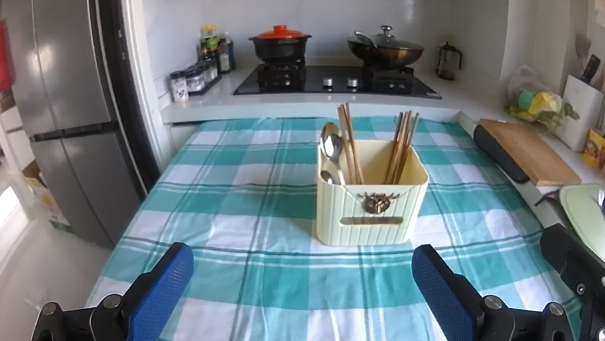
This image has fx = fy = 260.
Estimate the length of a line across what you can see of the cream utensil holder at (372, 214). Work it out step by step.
Actual size ≈ 17.6 cm
Opposite edges: (371, 245), (373, 140)
Size in the image = √((373 - 371)² + (245 - 140)²) = 105 px
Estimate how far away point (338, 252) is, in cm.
39.4
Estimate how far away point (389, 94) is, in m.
0.85
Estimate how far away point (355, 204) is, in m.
0.35
